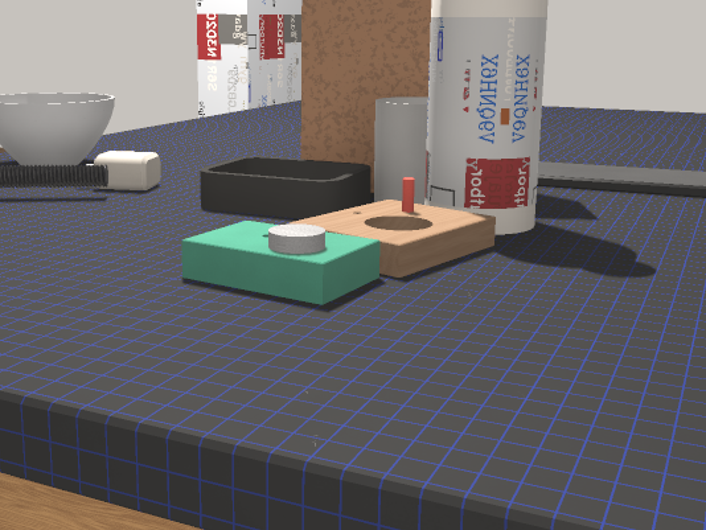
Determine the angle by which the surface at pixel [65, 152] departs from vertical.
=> 39°
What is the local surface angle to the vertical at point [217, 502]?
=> 0°
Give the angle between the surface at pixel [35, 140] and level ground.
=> 58°
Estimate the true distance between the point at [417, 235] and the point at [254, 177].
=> 15.2 cm
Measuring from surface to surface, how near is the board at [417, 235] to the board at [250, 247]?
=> 0.6 cm
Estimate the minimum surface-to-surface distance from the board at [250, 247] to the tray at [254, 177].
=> 9.3 cm
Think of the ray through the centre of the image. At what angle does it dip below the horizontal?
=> 15°
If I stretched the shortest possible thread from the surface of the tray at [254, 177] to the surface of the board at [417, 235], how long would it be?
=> 3.4 cm
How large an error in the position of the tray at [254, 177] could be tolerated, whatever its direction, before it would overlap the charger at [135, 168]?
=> 5.7 cm
